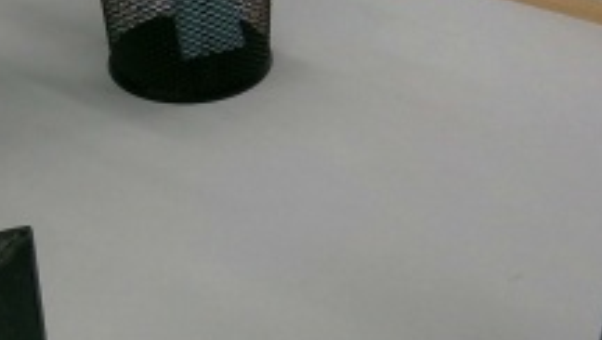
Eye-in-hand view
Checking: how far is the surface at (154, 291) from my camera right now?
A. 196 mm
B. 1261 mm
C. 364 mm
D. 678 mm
A
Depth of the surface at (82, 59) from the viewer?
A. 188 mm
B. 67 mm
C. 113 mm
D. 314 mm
D
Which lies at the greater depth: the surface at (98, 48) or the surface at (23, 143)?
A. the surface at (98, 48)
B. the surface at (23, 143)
A
